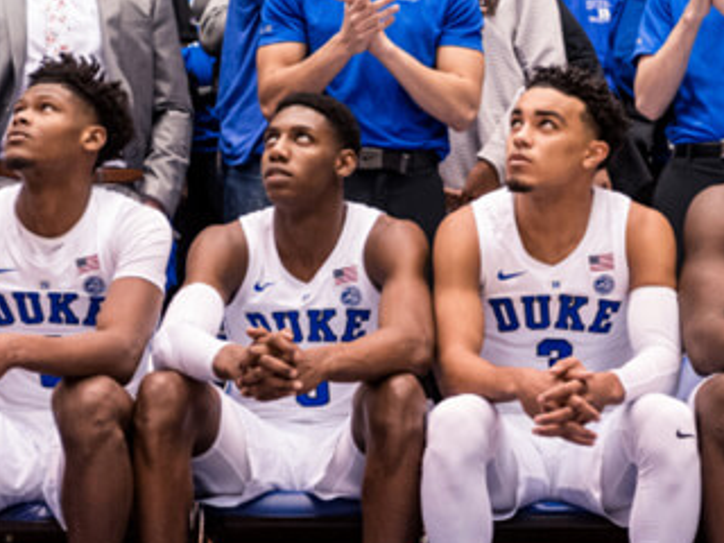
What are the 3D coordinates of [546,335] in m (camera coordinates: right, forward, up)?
(0.47, 4.88, -0.17)

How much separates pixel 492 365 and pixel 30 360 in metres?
1.12

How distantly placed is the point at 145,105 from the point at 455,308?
51.5 inches

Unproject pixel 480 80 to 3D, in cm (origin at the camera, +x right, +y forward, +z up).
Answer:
(33, 532, 53)

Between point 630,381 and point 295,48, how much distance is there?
4.84ft

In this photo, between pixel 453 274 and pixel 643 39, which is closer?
pixel 453 274

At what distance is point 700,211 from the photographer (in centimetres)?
483

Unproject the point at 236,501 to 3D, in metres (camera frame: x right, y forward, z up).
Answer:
(-0.31, 4.63, -0.56)

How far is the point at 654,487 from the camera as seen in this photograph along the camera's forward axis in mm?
4374

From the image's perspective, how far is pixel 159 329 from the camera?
4.71 m

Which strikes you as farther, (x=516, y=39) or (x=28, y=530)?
(x=516, y=39)

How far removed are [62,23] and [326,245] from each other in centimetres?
114

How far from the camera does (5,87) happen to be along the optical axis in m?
5.46

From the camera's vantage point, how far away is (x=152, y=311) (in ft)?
15.6

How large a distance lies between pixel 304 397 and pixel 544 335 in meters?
0.67

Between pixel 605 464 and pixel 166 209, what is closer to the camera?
pixel 605 464

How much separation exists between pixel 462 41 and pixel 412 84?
0.98 ft

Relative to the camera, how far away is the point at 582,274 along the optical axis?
4861mm

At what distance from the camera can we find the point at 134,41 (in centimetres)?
552

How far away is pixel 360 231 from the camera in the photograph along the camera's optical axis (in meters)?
4.99

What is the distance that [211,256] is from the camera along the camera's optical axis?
4908 mm
